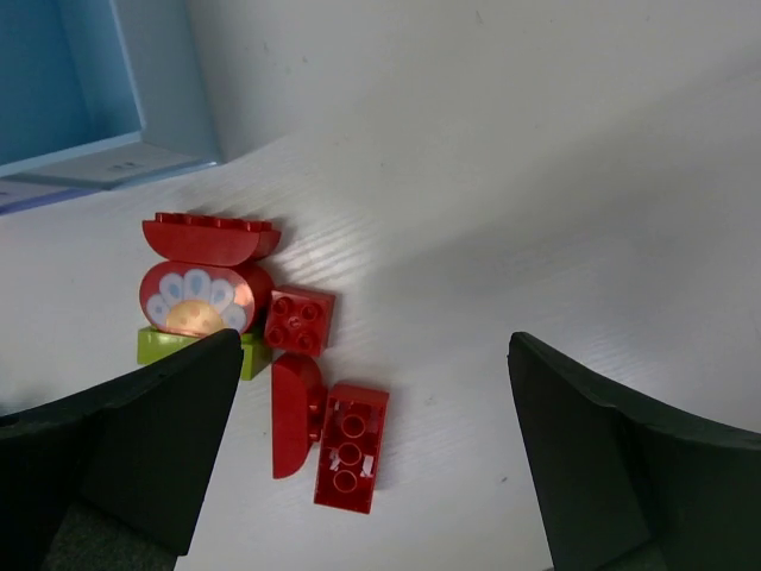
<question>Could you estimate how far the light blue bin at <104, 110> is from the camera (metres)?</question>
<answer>0.261 m</answer>
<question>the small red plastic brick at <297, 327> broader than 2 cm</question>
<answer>yes</answer>
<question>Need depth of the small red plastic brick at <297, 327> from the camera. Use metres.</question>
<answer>0.245 m</answer>
